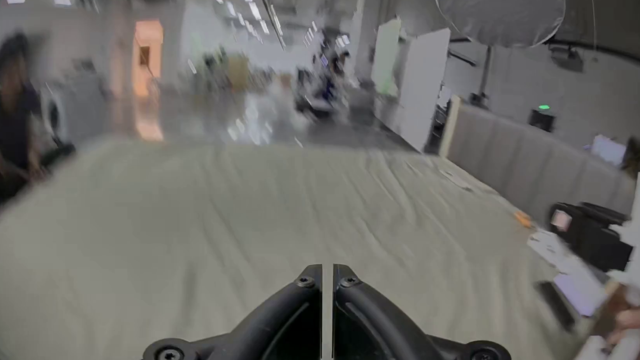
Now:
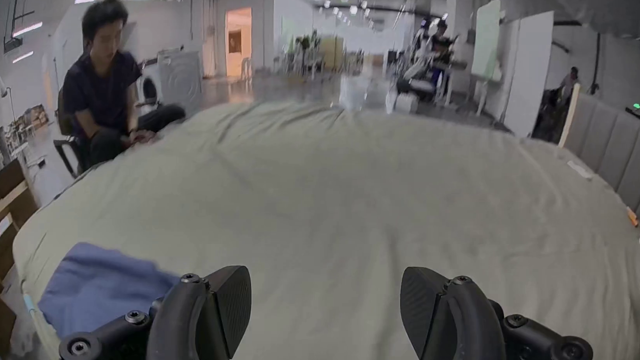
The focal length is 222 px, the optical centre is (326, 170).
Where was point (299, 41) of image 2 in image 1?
[205, 59]
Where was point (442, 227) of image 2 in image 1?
[242, 254]
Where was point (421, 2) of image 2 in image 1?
[329, 20]
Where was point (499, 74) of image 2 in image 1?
[396, 90]
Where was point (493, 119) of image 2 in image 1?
[390, 132]
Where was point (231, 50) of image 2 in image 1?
[141, 66]
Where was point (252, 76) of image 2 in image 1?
[158, 96]
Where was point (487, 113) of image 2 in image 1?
[385, 127]
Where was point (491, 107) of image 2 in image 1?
[387, 121]
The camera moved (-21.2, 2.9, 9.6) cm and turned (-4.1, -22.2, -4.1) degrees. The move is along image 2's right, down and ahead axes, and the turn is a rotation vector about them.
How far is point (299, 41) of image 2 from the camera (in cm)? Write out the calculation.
In image 1: (205, 59)
Lens distortion: too large to triangulate
Depth by eye ≈ 620.3 cm
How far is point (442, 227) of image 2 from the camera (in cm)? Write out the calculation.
In image 1: (242, 254)
Lens distortion: too large to triangulate
Depth by eye ≈ 34.4 cm
